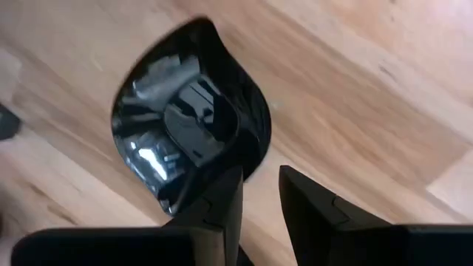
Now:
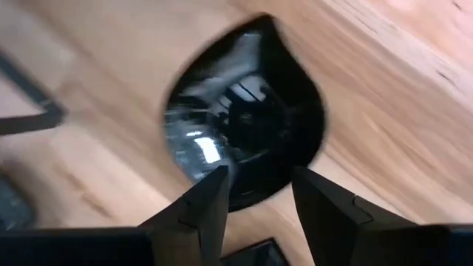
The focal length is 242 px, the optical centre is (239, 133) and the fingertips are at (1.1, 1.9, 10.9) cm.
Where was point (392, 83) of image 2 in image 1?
[337, 79]
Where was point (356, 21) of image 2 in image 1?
[299, 18]
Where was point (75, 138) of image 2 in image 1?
[34, 148]
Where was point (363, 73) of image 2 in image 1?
[309, 70]
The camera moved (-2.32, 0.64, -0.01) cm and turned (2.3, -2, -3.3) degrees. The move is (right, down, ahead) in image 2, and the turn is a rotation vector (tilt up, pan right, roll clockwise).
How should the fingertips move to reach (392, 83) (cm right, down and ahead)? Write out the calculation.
Same point in image 1: (337, 79)
Lens distortion: small
With the camera's turn undone = (337, 79) rotated by (-2.3, 2, 3.3) degrees = (349, 94)
Disparity in x = 349 - 392 = -43 px
Pixels from centre = 349 - 239 = 110 px
Depth = (focal length * move right - pixels from centre * move ahead) / disparity = (242 * (-2.32) - 110 * (-0.01)) / (-43) = (-561.44 - (-1.1)) / (-43) = -560.34 / (-43) = 13.0 cm
Right of the camera = (x - centre x) * depth / focal length = (392 - 239) * 13.0 / 242 = 8.2 cm
Down from the camera = (y - centre y) * depth / focal length = (83 - 133) * 13.0 / 242 = -2.7 cm
Offset = (right, down, depth) - fingertips = (8.2, -2.7, 13.0) - (1.1, 1.9, 10.9) = (7.1, -4.6, 2.1) cm
Is that point where the fingertips would close? no
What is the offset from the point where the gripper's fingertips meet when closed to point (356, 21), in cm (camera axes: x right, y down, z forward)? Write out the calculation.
Same point in image 1: (299, 18)
Lens distortion: small
With the camera's turn undone = (299, 18) rotated by (-2.3, 2, 3.3) degrees = (313, 32)
Disparity in x = 313 - 356 = -43 px
Pixels from centre = 313 - 239 = 74 px
Depth = (focal length * move right - pixels from centre * move ahead) / disparity = (242 * (-2.32) - 74 * (-0.01)) / (-43) = (-561.44 - (-0.74)) / (-43) = -560.7 / (-43) = 13.0 cm
Right of the camera = (x - centre x) * depth / focal length = (356 - 239) * 13.0 / 242 = 6.3 cm
Down from the camera = (y - centre y) * depth / focal length = (21 - 133) * 13.0 / 242 = -6.0 cm
Offset = (right, down, depth) - fingertips = (6.3, -6.0, 13.0) - (1.1, 1.9, 10.9) = (5.2, -7.9, 2.1) cm
Is that point where the fingertips would close? no
